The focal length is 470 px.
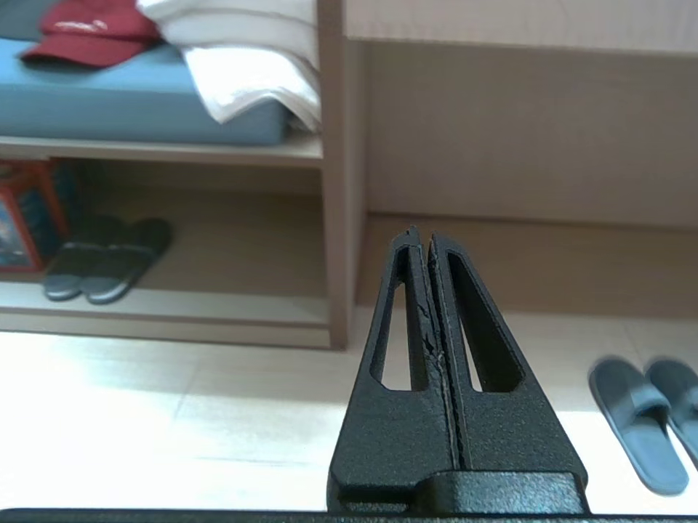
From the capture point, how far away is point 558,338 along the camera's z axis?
98.4 centimetres

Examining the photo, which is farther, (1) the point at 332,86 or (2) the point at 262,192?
(2) the point at 262,192

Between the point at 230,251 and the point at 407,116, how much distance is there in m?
0.56

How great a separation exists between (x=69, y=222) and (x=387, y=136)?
800mm

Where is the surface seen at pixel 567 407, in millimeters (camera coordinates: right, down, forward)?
(413, 277, 850)

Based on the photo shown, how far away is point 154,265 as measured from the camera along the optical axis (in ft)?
3.60

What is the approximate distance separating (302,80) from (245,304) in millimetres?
463

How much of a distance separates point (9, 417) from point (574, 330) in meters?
1.11

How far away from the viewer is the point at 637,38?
0.57 m

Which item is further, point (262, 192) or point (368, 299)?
point (262, 192)

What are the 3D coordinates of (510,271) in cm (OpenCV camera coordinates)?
(41.0, 2.5, 116.0)

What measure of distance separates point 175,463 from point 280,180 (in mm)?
766

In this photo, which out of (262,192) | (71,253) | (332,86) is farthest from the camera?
(262,192)

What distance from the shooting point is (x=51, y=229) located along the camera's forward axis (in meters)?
1.10

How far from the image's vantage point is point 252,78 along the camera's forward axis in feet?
2.32

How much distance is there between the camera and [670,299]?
3.484 ft

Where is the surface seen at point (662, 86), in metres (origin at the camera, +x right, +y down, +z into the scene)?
(0.768, -0.429, 1.078)

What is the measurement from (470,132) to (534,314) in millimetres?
503

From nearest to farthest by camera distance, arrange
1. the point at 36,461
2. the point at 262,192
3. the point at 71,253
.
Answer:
1. the point at 36,461
2. the point at 71,253
3. the point at 262,192

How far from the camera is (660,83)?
1.07 meters

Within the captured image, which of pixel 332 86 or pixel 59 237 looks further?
pixel 59 237

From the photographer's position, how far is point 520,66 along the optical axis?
3.598 feet

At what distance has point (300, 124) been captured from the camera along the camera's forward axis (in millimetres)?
773
